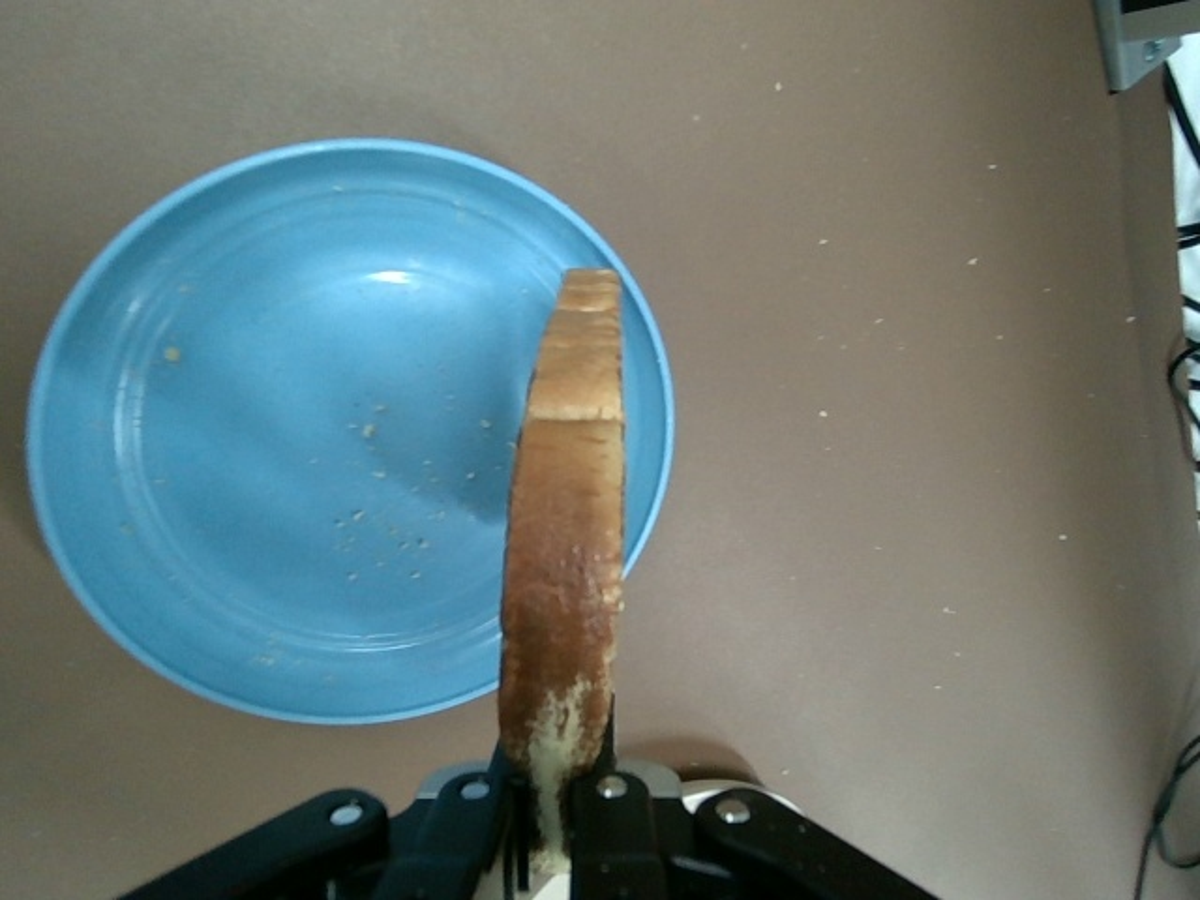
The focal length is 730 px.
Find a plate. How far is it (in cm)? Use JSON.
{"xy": [246, 471], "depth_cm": 23.7}
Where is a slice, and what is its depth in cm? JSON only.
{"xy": [565, 600], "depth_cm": 11.2}
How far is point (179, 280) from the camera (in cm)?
20.6
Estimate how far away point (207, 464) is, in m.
0.23
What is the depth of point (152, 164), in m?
0.21
